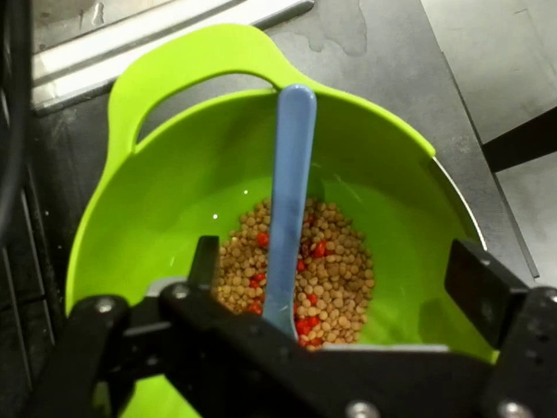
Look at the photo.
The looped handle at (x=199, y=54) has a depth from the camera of 20 cm.
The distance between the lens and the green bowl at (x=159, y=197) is 23 cm.
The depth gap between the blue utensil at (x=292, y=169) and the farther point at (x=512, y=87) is 98 cm.
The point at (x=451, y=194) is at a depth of 19 cm.
